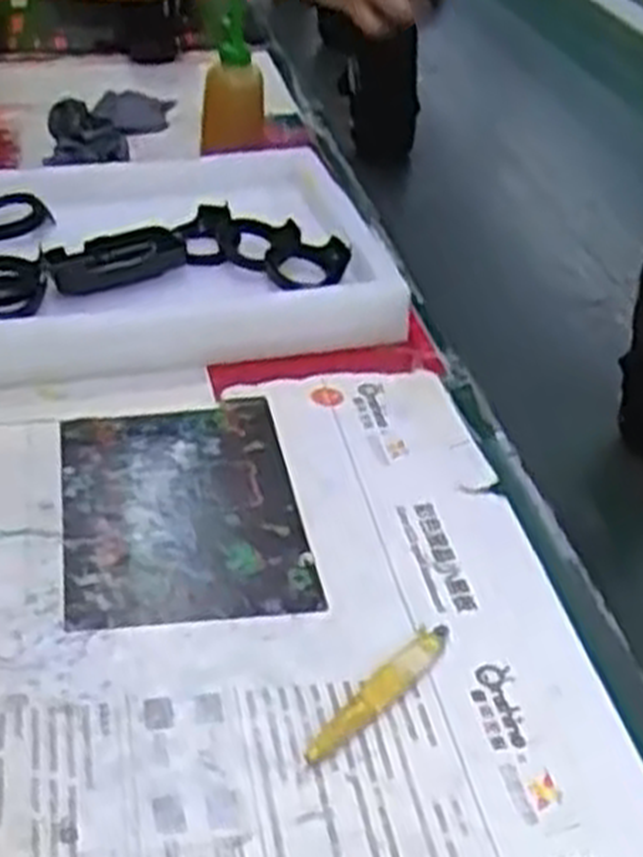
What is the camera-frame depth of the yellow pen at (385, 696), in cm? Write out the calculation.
Opposite edges: (305, 760), (447, 628)
True size across the view ≈ 9.8 cm
Size in pixels = √((447 - 305)² + (760 - 628)²) = 194 px
Focal length ≈ 1130 px
Depth = focal length · true size / size in pixels = 1130 · 9.8 / 194 = 57.1 cm
